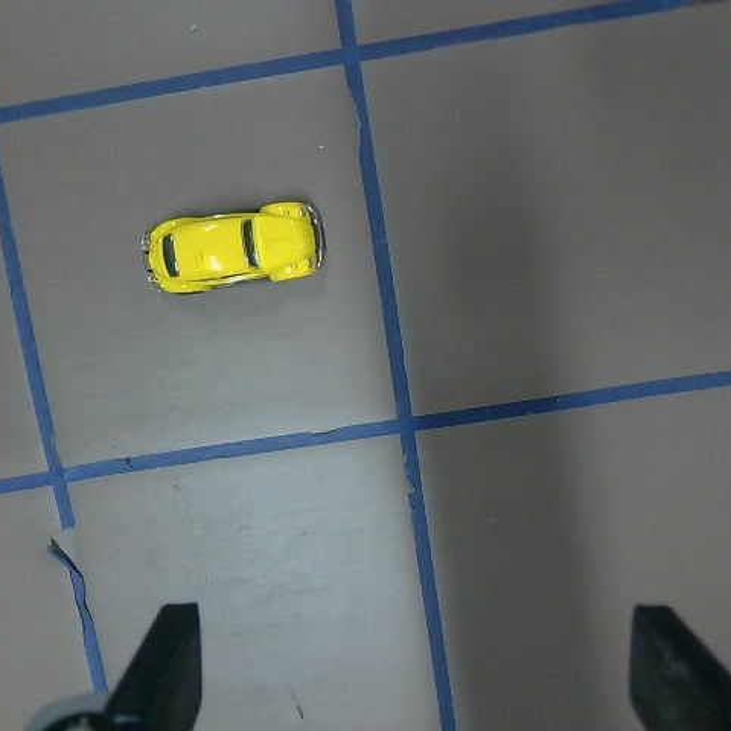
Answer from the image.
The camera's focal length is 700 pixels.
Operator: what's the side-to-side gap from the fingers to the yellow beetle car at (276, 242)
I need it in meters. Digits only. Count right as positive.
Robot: -0.061
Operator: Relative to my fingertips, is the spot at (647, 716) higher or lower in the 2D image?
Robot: lower
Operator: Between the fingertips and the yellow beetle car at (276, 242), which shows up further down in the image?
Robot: the fingertips
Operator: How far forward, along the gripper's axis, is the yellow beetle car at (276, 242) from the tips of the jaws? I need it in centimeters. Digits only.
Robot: 28.3
